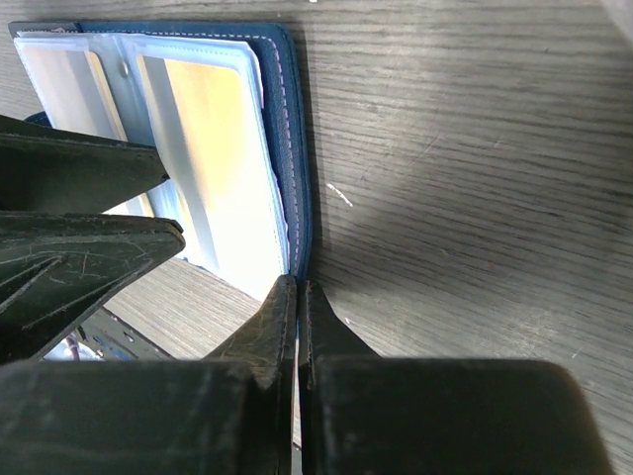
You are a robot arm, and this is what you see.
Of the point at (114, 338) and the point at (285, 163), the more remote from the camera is the point at (114, 338).
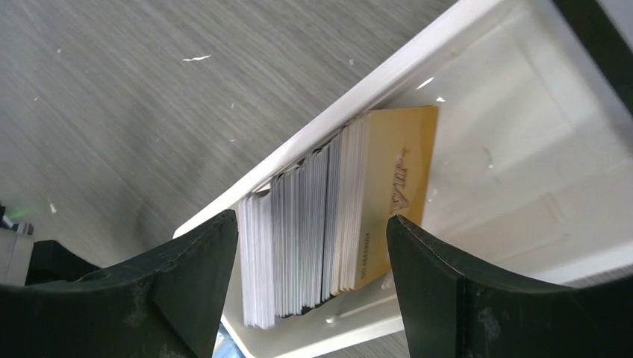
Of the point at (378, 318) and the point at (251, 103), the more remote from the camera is the point at (251, 103).
